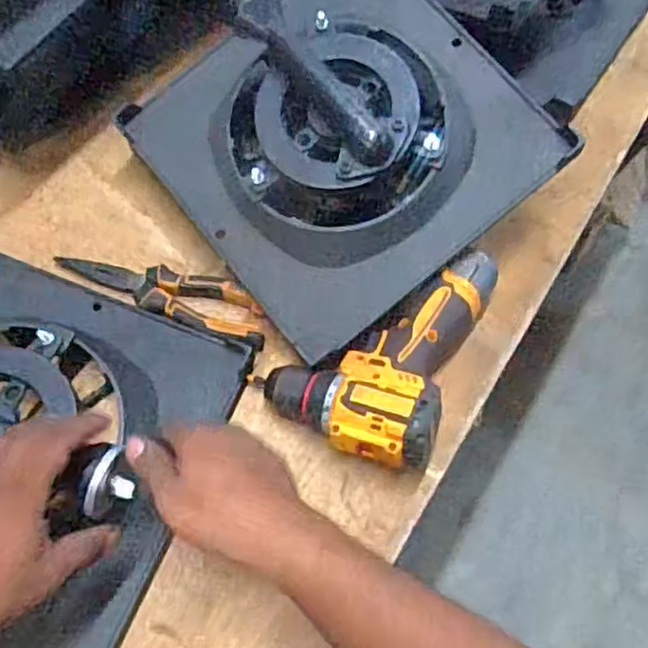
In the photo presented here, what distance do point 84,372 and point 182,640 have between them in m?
0.23

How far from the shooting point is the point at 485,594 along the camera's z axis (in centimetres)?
127.1

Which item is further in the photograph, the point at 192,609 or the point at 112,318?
the point at 112,318

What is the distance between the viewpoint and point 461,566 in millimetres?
1293

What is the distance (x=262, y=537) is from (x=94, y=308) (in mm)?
307

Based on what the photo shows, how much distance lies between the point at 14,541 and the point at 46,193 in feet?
1.27

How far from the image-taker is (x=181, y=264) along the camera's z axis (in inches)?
25.35

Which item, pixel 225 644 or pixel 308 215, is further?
pixel 308 215

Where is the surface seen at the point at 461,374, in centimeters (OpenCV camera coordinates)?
(12.3, 4.5, 60.2)

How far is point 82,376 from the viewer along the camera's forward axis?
1.922 feet

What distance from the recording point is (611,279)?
157.6cm

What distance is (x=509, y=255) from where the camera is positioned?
651 millimetres

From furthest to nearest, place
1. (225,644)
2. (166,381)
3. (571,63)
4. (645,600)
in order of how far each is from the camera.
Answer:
(645,600)
(571,63)
(166,381)
(225,644)

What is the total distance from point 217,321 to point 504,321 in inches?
10.24

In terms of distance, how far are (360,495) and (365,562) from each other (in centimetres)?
17.1

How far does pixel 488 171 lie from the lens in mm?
581

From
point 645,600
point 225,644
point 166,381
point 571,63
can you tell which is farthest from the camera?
point 645,600

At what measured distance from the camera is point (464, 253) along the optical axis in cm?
59.8

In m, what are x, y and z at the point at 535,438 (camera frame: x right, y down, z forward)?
(0.437, 0.235, 1.396)

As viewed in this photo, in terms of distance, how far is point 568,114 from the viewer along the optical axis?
708 millimetres

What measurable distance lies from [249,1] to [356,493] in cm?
40.7

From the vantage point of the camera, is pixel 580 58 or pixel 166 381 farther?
pixel 580 58

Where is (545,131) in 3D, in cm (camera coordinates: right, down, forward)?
(18.6, -16.2, 56.9)
